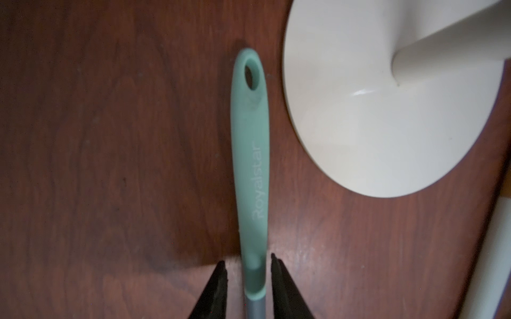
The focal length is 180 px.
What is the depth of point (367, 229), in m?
0.119
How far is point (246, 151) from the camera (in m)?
0.085
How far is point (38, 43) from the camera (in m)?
0.078
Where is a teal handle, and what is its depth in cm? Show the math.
Pixel: (250, 154)
Edge pixels: (234, 184), (269, 183)
Size in pixels = sqrt((269 - 234)^2 + (184 - 183)^2) = 35 px
True size ≈ 1.7 cm
Distance from the camera = focal length * true size / size in pixels = 180 * 1.7 / 35 = 8.7 cm
